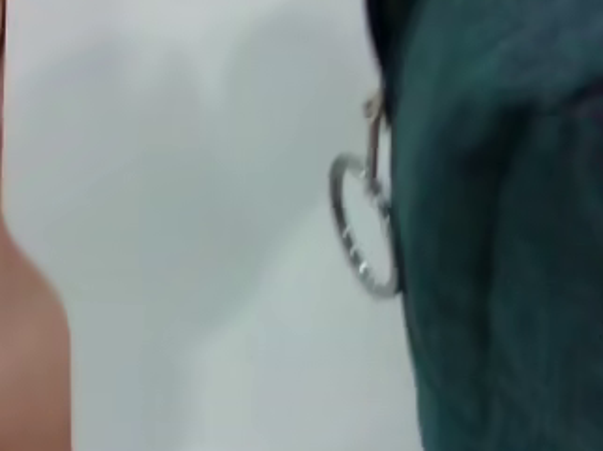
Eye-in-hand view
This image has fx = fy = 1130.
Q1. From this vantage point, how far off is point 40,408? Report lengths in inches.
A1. Along the camera's viewing axis, point 40,408 is 55.1 in out.

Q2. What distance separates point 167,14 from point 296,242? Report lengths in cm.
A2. The 3D distance between point 167,14 and point 296,242 comes to 11.1 cm.

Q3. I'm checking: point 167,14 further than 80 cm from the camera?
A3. no

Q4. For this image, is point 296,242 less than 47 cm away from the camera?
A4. yes

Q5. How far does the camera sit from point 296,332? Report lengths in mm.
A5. From the viewpoint of this photo, point 296,332 is 342 mm away.

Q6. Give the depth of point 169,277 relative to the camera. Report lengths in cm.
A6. The estimated depth of point 169,277 from the camera is 36.8 cm.

